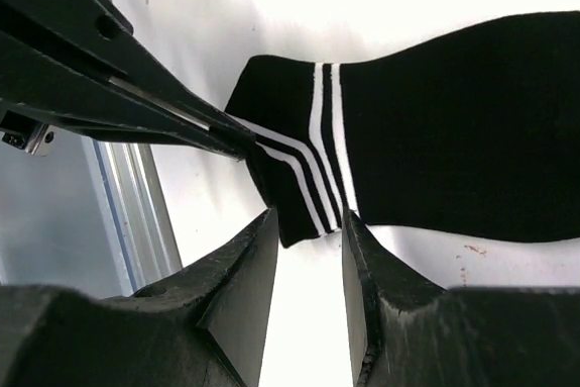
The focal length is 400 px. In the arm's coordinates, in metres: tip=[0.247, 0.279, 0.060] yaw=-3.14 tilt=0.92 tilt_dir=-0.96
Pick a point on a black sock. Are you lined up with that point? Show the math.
Black sock: pixel (492, 129)
Where the gripper would land if it went straight down: (371, 197)
Offset right in the image ≈ 0.053 m
Offset up in the image ≈ 0.034 m
Image right, in the arm's axes = (cos(yaw), sin(yaw)) = (cos(-3.14), sin(-3.14)) = (-1.000, -0.002)
Image up, in the arm's axes = (-sin(yaw), cos(yaw)) = (0.002, -1.000)
Move = offset right · image right + offset up · image up = 0.053 · (-1.000, -0.002) + 0.034 · (0.002, -1.000) = (-0.053, -0.034) m
New position = tip + move = (0.247, 0.279) + (-0.053, -0.034) = (0.194, 0.245) m
Distance to move = √((-0.053)² + (-0.034)²) = 0.063 m
Lined up (within 0.02 m)? 0.063 ≥ 0.02, so no
